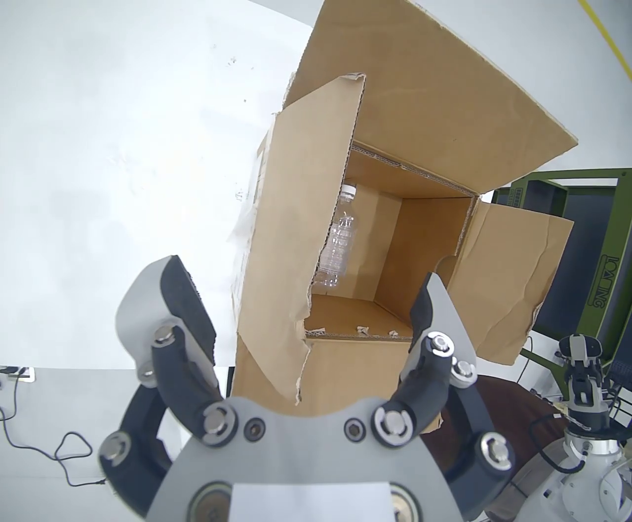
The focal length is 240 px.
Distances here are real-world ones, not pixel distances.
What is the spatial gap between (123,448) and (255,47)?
0.462m

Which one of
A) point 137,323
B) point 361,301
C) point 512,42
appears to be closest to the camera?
point 137,323

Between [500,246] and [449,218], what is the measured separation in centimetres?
8.3

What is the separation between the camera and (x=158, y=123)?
31.9 cm

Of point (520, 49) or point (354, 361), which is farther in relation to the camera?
point (520, 49)

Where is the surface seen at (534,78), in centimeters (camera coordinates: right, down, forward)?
(146.6, -118.7, 133.9)

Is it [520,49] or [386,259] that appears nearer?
[386,259]

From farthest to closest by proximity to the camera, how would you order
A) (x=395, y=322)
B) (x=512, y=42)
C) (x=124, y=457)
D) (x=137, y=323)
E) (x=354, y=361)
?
(x=512, y=42) > (x=395, y=322) > (x=354, y=361) > (x=137, y=323) > (x=124, y=457)

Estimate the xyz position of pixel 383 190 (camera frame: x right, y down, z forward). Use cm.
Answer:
(14.5, -13.7, 44.2)

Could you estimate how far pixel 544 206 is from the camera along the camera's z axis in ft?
3.043

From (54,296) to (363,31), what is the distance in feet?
1.621

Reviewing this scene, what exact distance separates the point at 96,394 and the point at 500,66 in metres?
2.623

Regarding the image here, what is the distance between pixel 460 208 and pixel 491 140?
13.7 centimetres

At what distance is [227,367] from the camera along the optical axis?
0.441 meters

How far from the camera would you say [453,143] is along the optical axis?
0.247 metres

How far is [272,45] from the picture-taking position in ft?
1.115

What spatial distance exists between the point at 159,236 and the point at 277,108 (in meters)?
0.272

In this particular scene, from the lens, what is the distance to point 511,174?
0.935 ft

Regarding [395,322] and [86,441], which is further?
[86,441]

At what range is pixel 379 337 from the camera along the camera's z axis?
32.4cm

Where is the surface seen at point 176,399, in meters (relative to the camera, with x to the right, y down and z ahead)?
(-0.039, 0.040, 0.067)

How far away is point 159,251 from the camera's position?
1.179 ft

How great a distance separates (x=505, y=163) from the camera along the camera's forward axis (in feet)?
0.874
